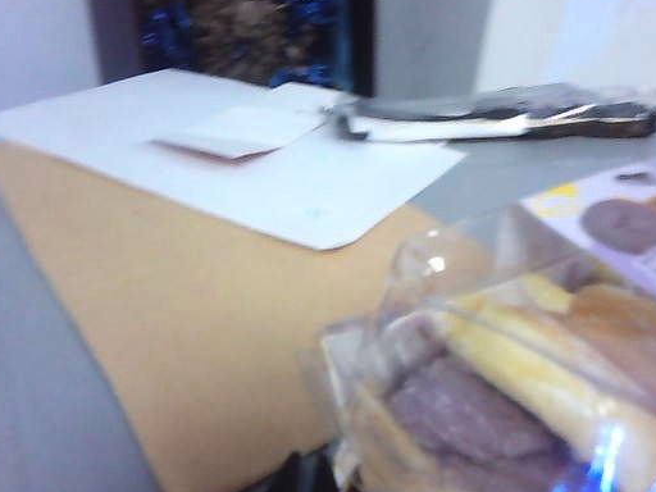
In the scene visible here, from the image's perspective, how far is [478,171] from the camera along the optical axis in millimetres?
299

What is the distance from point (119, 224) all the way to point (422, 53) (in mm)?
468

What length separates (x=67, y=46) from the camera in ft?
1.748

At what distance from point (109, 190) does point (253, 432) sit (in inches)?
5.75

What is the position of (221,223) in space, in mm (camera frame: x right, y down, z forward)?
(-43, -9, 237)

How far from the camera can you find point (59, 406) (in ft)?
0.517

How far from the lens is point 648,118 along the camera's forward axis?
353 mm

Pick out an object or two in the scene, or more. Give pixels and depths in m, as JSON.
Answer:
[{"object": "brown envelope", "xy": [163, 306], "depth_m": 0.192}, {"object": "silvery packet", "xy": [508, 113], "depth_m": 0.347}]

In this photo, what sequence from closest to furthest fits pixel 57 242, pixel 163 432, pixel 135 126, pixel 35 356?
pixel 163 432, pixel 35 356, pixel 57 242, pixel 135 126

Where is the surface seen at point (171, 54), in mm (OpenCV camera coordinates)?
(-117, -144, 443)

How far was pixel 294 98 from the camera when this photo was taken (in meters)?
0.367

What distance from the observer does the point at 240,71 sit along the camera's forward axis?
479mm

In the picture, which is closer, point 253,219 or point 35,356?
point 35,356

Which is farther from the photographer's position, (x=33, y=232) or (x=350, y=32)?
(x=350, y=32)

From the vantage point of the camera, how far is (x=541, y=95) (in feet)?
1.321

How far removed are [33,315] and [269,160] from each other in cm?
13.4

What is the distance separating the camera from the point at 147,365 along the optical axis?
0.170 meters

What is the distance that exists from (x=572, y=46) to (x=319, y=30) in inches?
11.29
